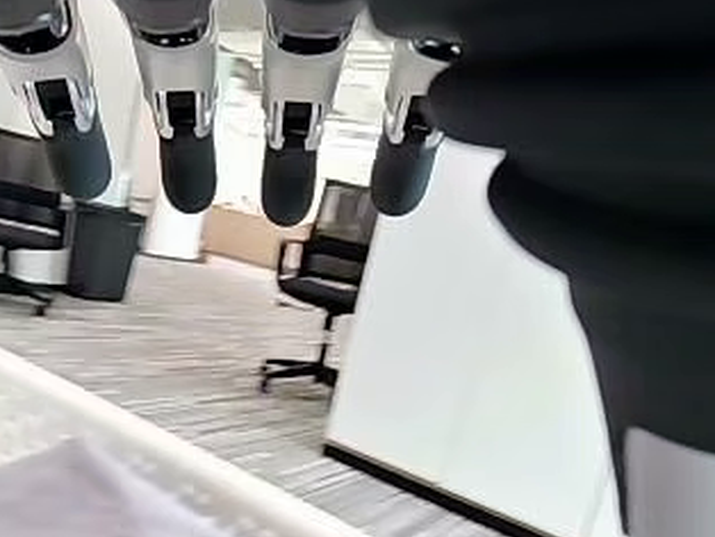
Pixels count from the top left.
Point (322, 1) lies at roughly 4.2 inches from the camera.
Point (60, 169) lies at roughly 7.2 inches from the camera.
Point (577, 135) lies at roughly 2.4 inches from the camera.
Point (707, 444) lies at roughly 2.7 inches from the camera.
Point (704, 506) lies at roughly 2.8 inches from the camera.
